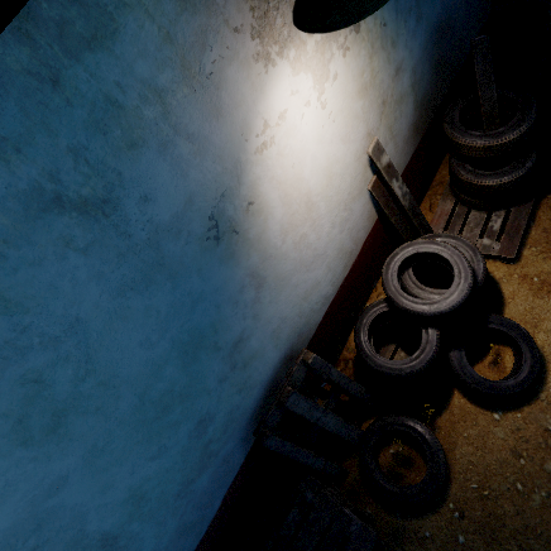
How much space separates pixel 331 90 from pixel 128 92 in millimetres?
1548

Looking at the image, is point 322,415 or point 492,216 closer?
point 322,415

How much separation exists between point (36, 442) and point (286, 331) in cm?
194

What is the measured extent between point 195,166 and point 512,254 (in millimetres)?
3356

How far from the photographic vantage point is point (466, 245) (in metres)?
3.63

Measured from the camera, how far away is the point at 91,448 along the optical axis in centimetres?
210

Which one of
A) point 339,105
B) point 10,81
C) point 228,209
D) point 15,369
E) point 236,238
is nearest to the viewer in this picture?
point 10,81

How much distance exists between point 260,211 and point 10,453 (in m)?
1.77

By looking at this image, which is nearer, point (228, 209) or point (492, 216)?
point (228, 209)

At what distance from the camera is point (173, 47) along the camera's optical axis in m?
1.61

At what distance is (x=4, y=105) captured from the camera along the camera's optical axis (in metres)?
1.20

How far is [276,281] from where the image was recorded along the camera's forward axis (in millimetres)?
2938

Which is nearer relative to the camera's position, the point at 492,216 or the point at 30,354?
the point at 30,354

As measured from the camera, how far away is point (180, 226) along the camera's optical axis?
2.02 metres

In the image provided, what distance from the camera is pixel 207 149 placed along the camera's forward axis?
1978 mm

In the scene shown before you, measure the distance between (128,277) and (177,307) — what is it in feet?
1.37

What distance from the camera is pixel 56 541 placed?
214cm

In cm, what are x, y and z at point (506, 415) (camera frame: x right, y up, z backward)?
(189, -114, -375)

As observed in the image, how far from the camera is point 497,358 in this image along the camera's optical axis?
393 cm

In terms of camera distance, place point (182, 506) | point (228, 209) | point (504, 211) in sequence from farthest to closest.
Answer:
point (504, 211)
point (182, 506)
point (228, 209)

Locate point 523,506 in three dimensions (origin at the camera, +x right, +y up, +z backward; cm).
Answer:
(185, -172, -350)

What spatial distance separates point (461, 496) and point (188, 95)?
12.2ft

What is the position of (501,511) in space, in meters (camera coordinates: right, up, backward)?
(1.70, -1.79, -3.53)
